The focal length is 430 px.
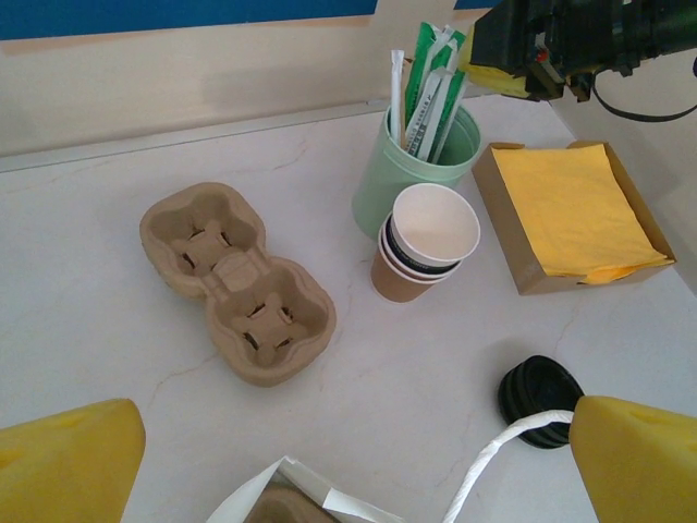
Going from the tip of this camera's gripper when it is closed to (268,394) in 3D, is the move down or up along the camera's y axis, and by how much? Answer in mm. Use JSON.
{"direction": "down", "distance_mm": 100}

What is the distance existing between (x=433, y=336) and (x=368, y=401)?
0.11m

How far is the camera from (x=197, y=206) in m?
0.44

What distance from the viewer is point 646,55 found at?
295mm

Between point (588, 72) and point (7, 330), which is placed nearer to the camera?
point (588, 72)

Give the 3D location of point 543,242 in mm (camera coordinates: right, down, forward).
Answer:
(250, -24, 548)

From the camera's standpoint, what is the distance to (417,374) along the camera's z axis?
0.47 meters

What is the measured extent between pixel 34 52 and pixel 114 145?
0.13 m

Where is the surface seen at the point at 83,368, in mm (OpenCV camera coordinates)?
(-256, 104, 408)

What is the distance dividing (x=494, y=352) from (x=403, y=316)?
116 millimetres

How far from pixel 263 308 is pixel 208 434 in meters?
0.13

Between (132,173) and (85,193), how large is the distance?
56 millimetres

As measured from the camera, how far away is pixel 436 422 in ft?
1.48

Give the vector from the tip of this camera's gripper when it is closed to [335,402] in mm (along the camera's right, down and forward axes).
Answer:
(-15, 111, 348)

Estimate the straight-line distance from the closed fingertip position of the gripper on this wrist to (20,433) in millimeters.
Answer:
63

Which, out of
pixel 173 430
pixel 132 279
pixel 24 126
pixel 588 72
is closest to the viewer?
pixel 588 72

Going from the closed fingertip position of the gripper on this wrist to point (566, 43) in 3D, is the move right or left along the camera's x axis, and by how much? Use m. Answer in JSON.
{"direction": "right", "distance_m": 0.160}

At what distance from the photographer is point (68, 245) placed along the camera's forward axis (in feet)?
1.51

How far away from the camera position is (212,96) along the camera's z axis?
1.852ft

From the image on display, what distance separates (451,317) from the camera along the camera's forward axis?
1.682 ft

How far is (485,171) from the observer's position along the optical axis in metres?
0.60

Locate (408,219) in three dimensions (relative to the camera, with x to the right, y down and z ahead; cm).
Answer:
(5.6, -3.9, 40.5)

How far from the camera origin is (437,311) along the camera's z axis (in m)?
0.51

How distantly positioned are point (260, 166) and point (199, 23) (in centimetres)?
17.4

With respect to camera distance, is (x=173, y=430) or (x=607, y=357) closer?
(x=173, y=430)

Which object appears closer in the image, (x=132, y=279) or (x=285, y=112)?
(x=132, y=279)

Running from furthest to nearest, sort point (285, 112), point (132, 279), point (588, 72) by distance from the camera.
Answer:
1. point (285, 112)
2. point (132, 279)
3. point (588, 72)
